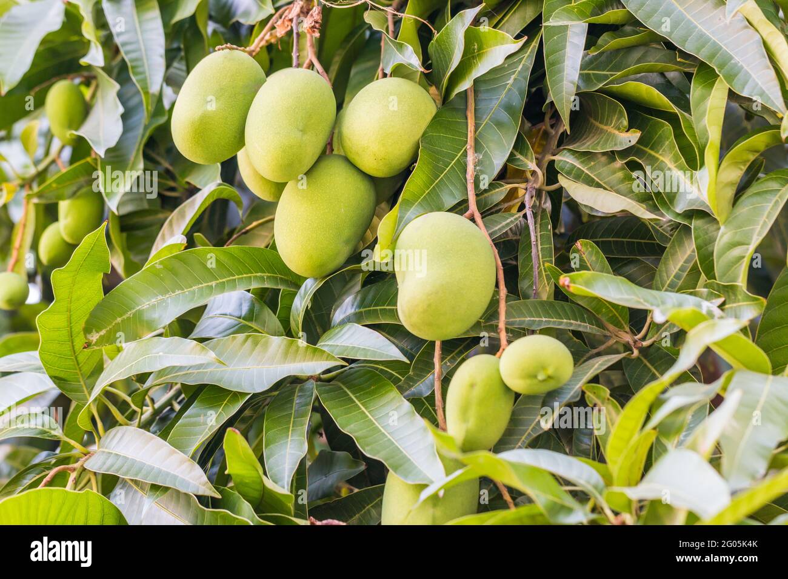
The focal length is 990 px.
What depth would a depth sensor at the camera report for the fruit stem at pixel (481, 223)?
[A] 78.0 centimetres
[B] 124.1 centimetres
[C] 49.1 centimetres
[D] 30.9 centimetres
[A] 78.0 centimetres
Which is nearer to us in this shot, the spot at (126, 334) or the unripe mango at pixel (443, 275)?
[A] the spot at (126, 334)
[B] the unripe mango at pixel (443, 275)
[B] the unripe mango at pixel (443, 275)
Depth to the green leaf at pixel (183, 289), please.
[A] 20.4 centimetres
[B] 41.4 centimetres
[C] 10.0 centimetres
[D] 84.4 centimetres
[D] 84.4 centimetres
